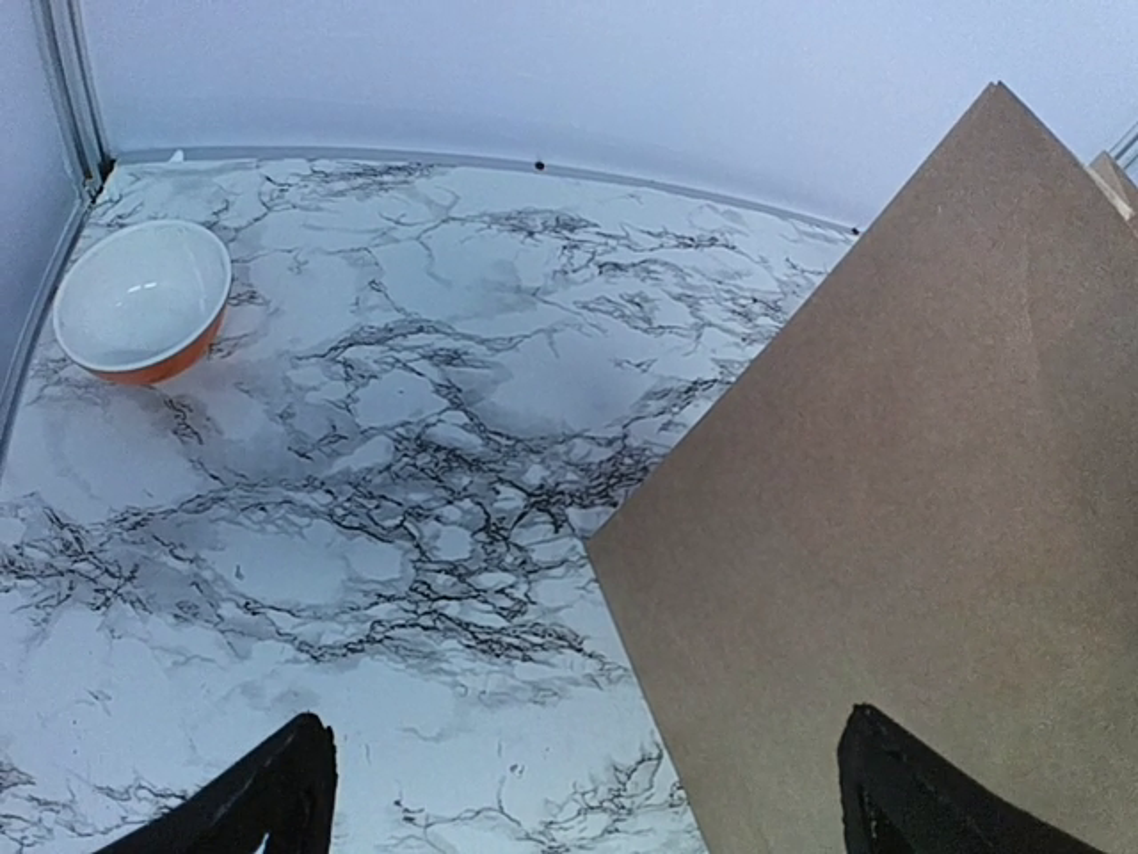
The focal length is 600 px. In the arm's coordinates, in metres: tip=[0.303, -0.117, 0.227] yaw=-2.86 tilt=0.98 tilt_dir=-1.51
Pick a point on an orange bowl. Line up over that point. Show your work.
Orange bowl: at (139, 303)
Where the gripper would land: (454, 746)
Error right in the picture ≈ -0.234 m
Error up in the picture ≈ 0.230 m
Picture right, in the arm's axes = (cos(yaw), sin(yaw)) = (cos(-2.86), sin(-2.86)) = (-0.961, -0.278)
Picture up, in the arm's axes = (-sin(yaw), cos(yaw)) = (0.278, -0.961)
Move = error right × picture right + error up × picture up = -0.234 × (-0.961, -0.278) + 0.230 × (0.278, -0.961) = (0.289, -0.156) m
New position = tip + move = (0.303, -0.117) + (0.289, -0.156) = (0.592, -0.273) m
Length of the move = √(0.289² + (-0.156)²) = 0.328 m
Already lined up (within 0.02 m)? 0.328 ≥ 0.02, so no
